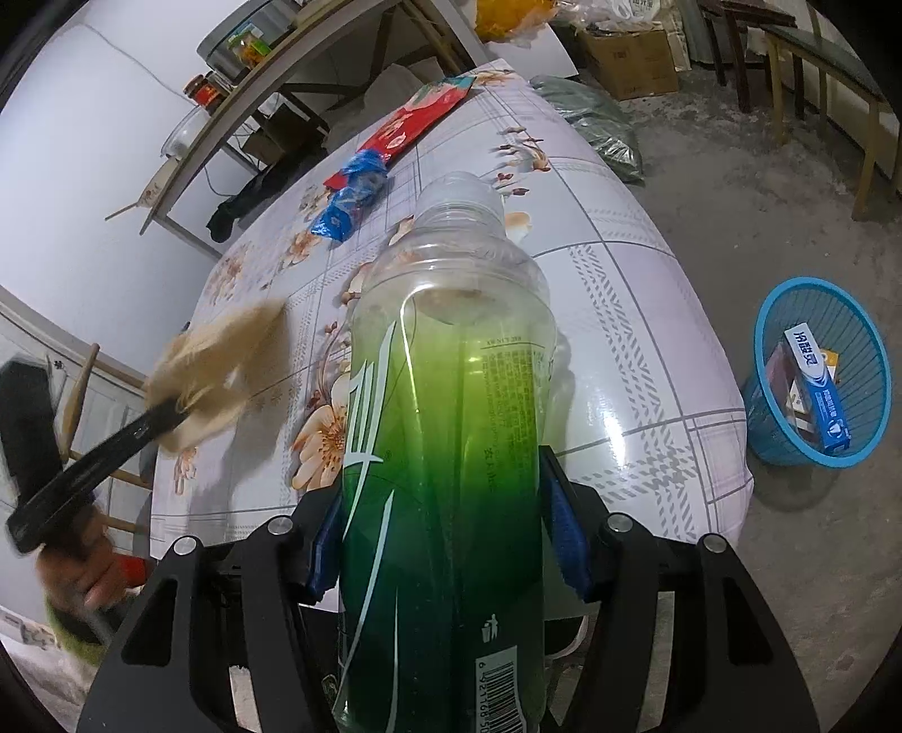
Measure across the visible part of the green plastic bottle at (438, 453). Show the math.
Actual size ≈ 5.1 cm
Endpoints: (346, 451), (537, 456)
Size in the image = √((537 − 346)² + (456 − 451)²) = 191 px
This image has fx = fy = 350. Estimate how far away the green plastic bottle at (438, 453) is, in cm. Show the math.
Distance = focal length × actual size / size in the image = 350 × 5.1 / 191 = 9.3 cm
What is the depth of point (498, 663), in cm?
6.3
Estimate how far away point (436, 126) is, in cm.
30.5
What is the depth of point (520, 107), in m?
0.26
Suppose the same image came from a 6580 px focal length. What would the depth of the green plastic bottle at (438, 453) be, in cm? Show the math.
Distance = focal length × actual size / size in the image = 6580 × 5.1 / 191 = 175.7 cm
